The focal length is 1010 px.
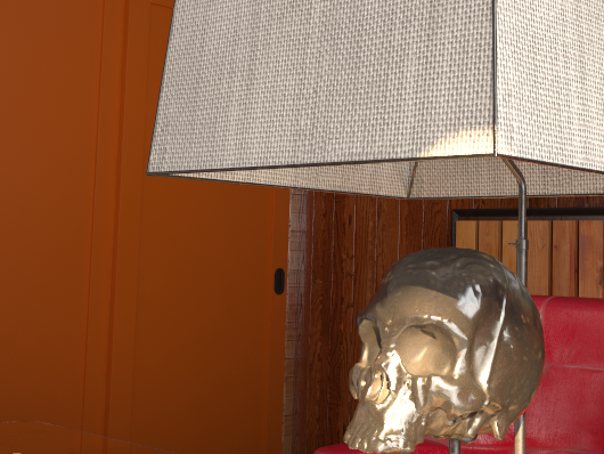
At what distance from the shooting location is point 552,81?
0.60 m

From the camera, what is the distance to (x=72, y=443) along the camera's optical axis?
7.10ft

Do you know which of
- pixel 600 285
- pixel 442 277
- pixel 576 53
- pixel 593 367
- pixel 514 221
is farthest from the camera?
pixel 514 221

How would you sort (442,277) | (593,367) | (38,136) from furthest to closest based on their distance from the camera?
(38,136), (593,367), (442,277)

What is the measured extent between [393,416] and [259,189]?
3545 millimetres

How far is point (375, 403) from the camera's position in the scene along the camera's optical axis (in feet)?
2.36

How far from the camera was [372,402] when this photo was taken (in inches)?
28.4

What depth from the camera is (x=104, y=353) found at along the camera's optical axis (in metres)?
3.74

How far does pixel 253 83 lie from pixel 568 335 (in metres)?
1.73

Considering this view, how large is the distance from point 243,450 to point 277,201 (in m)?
1.02

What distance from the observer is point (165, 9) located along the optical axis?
389 cm

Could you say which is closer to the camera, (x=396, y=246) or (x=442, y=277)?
(x=442, y=277)

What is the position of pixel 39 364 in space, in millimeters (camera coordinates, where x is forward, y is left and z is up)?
(3565, 893, -466)

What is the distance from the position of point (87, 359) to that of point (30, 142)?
0.80 m

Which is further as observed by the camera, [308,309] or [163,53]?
[308,309]

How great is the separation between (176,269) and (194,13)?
3224 millimetres

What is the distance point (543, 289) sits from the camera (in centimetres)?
316

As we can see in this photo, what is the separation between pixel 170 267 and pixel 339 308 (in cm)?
74

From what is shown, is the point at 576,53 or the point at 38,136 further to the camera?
the point at 38,136

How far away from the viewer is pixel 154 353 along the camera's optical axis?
12.7 ft

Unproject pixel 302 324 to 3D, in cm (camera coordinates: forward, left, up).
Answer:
(435, -1, -41)

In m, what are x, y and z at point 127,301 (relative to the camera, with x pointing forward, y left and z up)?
(3.77, 0.63, -0.27)

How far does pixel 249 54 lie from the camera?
706 mm
